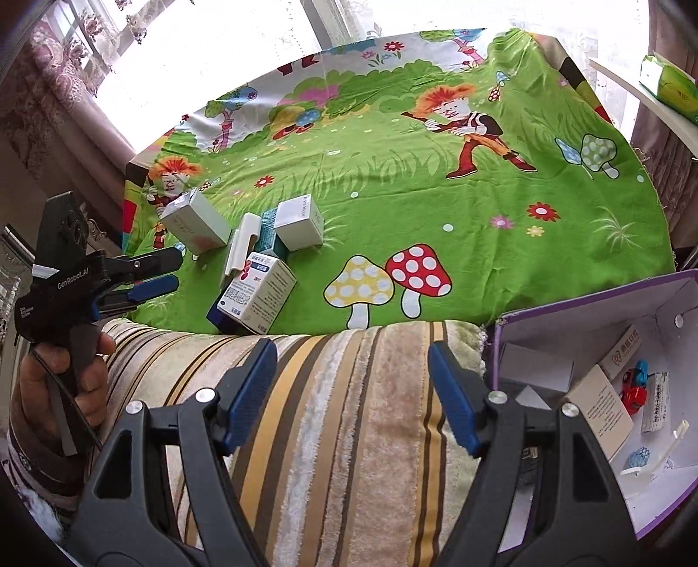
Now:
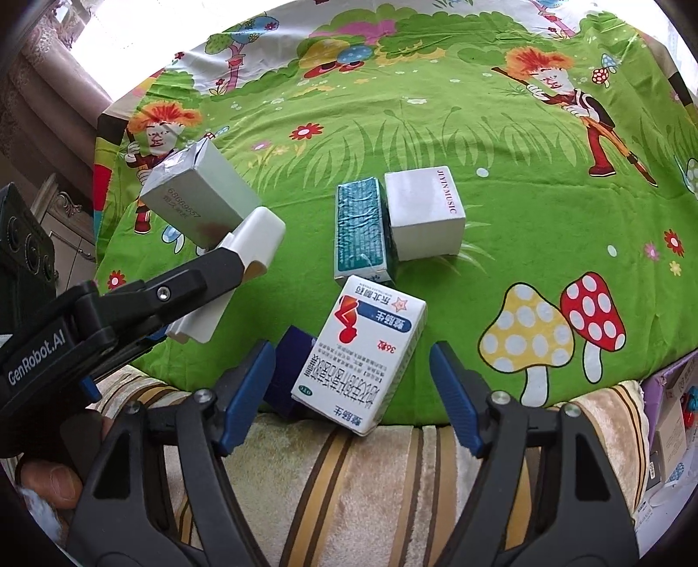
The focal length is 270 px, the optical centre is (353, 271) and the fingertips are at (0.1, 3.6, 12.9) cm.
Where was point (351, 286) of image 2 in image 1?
[250, 256]
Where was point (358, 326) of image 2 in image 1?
[249, 272]
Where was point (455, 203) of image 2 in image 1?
[307, 211]
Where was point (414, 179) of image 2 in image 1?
[291, 203]
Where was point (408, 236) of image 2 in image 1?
[285, 233]
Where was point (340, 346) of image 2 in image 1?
[240, 281]
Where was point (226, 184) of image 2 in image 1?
[207, 214]
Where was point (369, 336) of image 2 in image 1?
[252, 275]
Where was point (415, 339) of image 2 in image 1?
[280, 282]
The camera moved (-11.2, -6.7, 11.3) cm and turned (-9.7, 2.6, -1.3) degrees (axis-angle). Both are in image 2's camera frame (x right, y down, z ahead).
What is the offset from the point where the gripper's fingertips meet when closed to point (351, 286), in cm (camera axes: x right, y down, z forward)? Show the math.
In image 1: (250, 256)
Lens distortion: too large to triangulate
Estimated depth ~ 13.1 cm
Right of the camera = (x - centre x) * depth / focal length = (351 - 353) * 13.1 / 270 = -0.1 cm
Down from the camera = (y - centre y) * depth / focal length = (286 - 271) * 13.1 / 270 = 0.7 cm
From the fingertips = (right, down, depth) - fingertips = (-0.1, 0.7, 13.1) - (0.1, 3.6, 12.9) = (-0.2, -2.9, 0.2) cm
Would closing now pinch that exact spot? no
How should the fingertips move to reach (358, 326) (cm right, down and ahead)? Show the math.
In image 1: (249, 272)
Lens distortion: too large to triangulate
Estimated depth ~ 12.2 cm
Right of the camera = (x - centre x) * depth / focal length = (358 - 353) * 12.2 / 270 = 0.2 cm
Down from the camera = (y - centre y) * depth / focal length = (326 - 271) * 12.2 / 270 = 2.5 cm
From the fingertips = (right, down, depth) - fingertips = (0.2, 2.5, 12.2) - (0.1, 3.6, 12.9) = (0.1, -1.1, -0.7) cm
Would closing now pinch that exact spot? maybe
